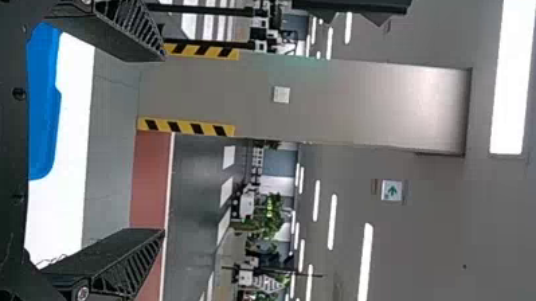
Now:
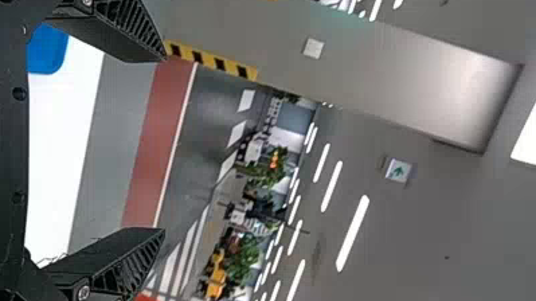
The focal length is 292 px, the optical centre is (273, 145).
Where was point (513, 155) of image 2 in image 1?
[492, 149]
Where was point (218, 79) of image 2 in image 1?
[197, 143]
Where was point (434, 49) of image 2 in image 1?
[389, 71]
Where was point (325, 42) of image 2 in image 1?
[290, 87]
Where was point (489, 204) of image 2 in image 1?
[486, 202]
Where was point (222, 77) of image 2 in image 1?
[201, 140]
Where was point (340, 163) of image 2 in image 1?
[334, 196]
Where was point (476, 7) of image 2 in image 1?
[415, 29]
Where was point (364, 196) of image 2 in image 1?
[367, 224]
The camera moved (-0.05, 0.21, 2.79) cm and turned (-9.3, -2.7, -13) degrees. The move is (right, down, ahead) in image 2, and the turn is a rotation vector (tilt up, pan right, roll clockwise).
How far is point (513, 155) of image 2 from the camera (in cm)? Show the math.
In image 1: (492, 149)
Lens distortion: small
Without the rotation = (492, 149) rotated by (9.3, 2.7, 13) degrees = (512, 154)
Shift in x = 512 - 513 = -1 px, too small to triangulate
Estimated depth ~ 193.2 cm
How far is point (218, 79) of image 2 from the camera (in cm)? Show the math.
In image 1: (197, 143)
Lens distortion: small
Without the rotation = (197, 143) rotated by (9.3, 2.7, 13) degrees = (218, 80)
Shift in y = 80 - 79 = 1 px, too small to triangulate
Estimated depth ~ 439.1 cm
